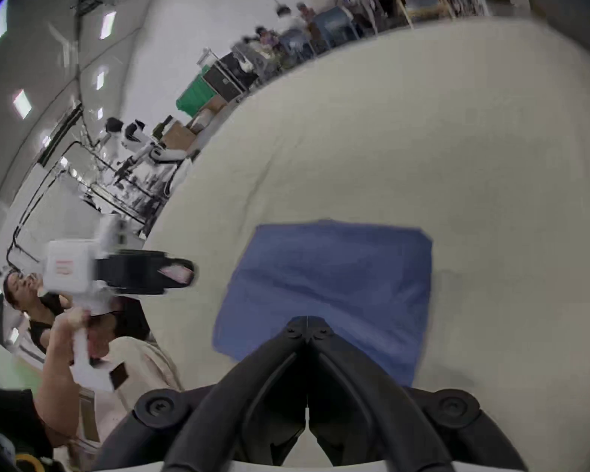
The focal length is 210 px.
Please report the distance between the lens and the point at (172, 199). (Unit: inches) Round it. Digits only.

40

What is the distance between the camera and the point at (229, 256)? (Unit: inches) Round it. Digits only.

15

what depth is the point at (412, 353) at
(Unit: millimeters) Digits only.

146

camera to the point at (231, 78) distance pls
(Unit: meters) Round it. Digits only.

4.06

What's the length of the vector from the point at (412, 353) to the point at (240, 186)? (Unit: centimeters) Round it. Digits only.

47

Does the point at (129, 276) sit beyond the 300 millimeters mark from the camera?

No.

